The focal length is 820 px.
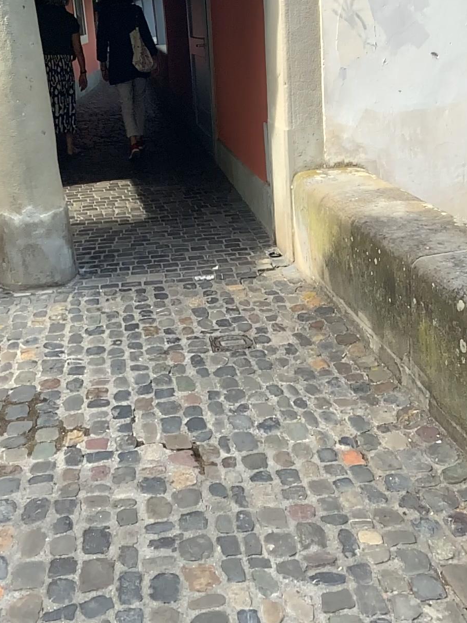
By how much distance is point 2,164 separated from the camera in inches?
175

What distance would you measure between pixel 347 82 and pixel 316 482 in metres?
2.54

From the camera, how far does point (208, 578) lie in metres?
2.34

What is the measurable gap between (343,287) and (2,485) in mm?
1830

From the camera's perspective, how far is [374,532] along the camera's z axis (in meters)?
2.50

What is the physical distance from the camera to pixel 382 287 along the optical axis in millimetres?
3415

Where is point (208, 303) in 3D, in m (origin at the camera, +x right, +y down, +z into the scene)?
(-0.13, -0.04, 4.28)

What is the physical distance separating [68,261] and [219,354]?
4.78 feet

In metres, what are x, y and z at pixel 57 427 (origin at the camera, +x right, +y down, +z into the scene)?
(-0.66, 0.43, 3.15)

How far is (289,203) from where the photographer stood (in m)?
4.61

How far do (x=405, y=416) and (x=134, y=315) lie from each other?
1583mm

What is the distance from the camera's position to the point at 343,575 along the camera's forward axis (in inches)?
91.8

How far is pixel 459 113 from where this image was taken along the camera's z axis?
4.64 metres

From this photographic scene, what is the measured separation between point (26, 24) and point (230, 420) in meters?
2.38

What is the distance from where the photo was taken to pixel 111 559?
7.96 ft

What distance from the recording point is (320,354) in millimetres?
3676

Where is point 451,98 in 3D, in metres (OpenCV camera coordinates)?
(1.25, -1.21, 4.60)
